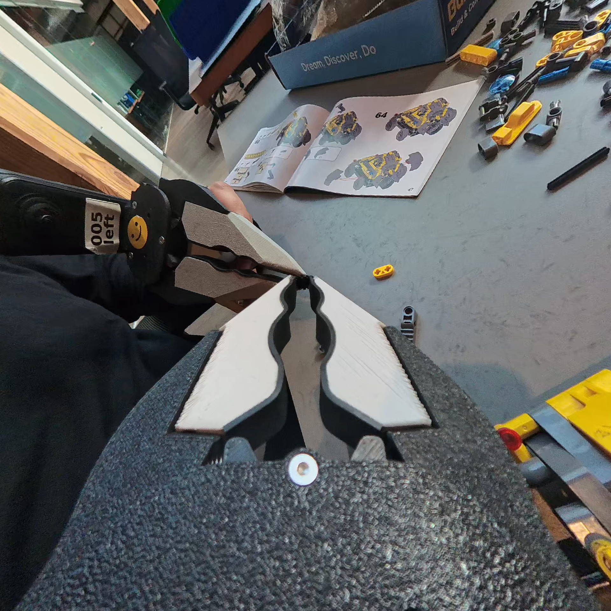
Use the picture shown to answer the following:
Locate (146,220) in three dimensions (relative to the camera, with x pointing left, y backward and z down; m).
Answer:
(0.121, -0.196, -0.065)

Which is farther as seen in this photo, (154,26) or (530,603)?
(154,26)

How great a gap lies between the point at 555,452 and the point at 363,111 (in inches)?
13.26

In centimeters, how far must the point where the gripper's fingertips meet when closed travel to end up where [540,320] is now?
12.7

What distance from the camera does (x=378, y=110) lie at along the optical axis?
0.281 metres

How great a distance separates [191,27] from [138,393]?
0.817 meters

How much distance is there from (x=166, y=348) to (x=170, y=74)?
3.718 meters

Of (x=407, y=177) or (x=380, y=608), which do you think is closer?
(x=380, y=608)

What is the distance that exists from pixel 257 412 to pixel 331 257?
191mm

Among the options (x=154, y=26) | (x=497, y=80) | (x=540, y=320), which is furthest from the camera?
(x=154, y=26)

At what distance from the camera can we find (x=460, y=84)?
235 millimetres

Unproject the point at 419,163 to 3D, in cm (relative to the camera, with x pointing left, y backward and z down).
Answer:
(-10.0, -22.5, -12.5)

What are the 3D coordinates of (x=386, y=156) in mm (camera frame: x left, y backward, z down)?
(-80, -252, -147)

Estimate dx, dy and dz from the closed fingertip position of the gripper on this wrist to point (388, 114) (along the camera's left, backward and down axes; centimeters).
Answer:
(-8.9, -12.0, -19.0)

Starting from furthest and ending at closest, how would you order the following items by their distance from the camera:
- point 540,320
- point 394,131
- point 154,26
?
point 154,26
point 394,131
point 540,320

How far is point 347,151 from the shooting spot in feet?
0.922

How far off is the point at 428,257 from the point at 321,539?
18.2 cm

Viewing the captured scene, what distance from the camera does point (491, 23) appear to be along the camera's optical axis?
0.241 metres

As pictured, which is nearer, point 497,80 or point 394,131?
point 497,80

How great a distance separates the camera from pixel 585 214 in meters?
0.142

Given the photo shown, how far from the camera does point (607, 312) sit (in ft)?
0.397

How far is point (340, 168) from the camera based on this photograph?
0.278 metres

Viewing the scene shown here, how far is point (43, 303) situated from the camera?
24.1cm

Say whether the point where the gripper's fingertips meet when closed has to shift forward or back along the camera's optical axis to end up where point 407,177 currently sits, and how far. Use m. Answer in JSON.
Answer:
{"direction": "forward", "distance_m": 0.073}

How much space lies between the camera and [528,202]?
16.1cm

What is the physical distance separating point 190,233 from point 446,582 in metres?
0.199

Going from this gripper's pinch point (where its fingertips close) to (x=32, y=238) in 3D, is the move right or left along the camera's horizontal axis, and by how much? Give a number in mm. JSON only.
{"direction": "left", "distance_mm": 158}
